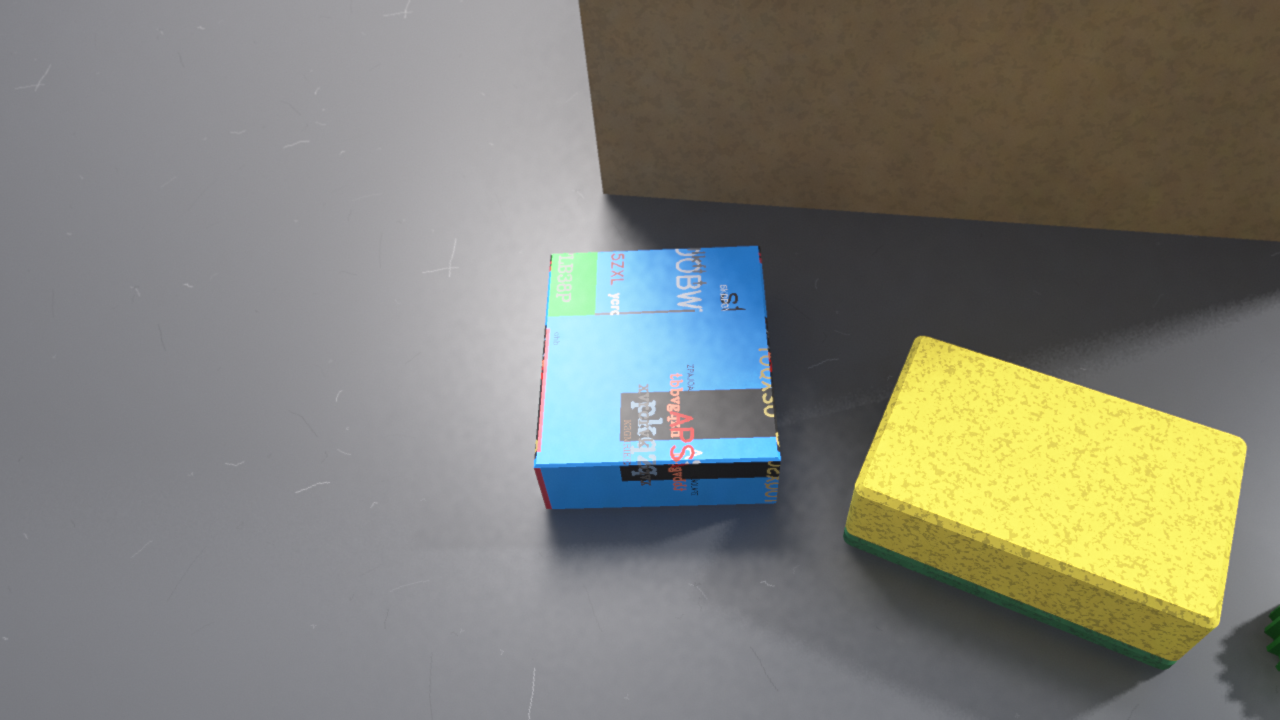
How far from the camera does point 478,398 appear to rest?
32.9cm

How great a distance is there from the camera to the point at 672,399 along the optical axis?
29.0cm

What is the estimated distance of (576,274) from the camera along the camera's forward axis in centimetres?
32.3

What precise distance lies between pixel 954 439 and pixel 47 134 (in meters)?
0.41

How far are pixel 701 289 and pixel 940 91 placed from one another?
0.10 m

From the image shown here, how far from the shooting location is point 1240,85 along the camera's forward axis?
0.30 meters

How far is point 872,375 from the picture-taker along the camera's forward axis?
0.32 m

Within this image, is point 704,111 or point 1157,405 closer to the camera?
point 1157,405

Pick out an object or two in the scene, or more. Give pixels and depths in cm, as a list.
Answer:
- sponge (1052, 501): 25.6 cm

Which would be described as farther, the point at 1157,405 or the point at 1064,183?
the point at 1064,183

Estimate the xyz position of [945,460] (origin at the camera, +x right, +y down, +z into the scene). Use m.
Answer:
(0.085, 0.028, 0.265)

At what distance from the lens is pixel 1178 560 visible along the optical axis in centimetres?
24.4

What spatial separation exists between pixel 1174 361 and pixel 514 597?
229 mm

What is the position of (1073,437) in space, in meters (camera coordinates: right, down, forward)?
(0.121, 0.022, 0.267)

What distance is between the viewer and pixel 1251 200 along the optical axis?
13.20 inches

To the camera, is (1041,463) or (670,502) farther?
(670,502)

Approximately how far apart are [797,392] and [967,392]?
61mm

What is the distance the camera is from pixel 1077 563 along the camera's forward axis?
9.66 inches
